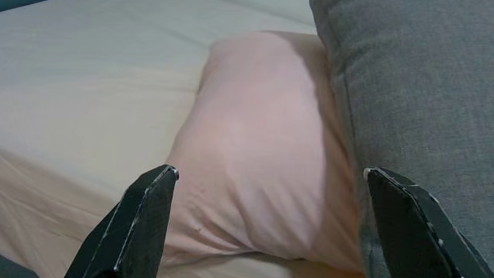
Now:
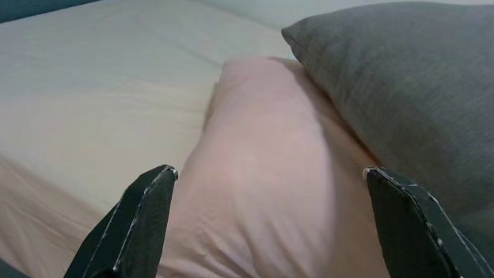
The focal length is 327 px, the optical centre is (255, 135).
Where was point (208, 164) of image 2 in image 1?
[198, 138]
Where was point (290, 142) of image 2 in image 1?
[279, 112]
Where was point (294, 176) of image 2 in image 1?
[284, 144]
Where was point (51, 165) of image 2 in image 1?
[40, 154]
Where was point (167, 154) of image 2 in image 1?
[156, 135]
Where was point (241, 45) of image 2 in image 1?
[230, 29]
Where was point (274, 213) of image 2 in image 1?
[266, 182]
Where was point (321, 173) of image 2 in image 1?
[311, 139]
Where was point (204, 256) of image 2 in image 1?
[199, 230]
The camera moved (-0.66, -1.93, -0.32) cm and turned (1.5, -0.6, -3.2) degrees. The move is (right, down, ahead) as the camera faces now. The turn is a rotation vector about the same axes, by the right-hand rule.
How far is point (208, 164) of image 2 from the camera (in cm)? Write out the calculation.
In image 1: (198, 138)
Lens distortion: small
Without the rotation = (198, 138) rotated by (-1.5, 0.6, 3.2) degrees = (201, 143)
Shift in y = 143 − 164 = -21 px
Pixels from centre = 143 − 135 = 8 px
Depth = (focal length × move down − pixels from centre × move ahead) / shift = (327 × (-1.93) − 8 × (-0.32)) / (-21) = (-631.11 − (-2.56)) / (-21) = -628.55 / (-21) = 29.9 cm
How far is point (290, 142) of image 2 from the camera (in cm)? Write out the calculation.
In image 1: (279, 112)
Lens distortion: small
Without the rotation = (279, 112) rotated by (-1.5, 0.6, 3.2) degrees = (283, 122)
Shift in y = 122 − 142 = -20 px
Pixels from centre = 122 − 135 = -13 px
Depth = (focal length × move down − pixels from centre × move ahead) / shift = (327 × (-1.93) − (-13) × (-0.32)) / (-20) = (-631.11 − 4.16) / (-20) = -635.27 / (-20) = 31.8 cm
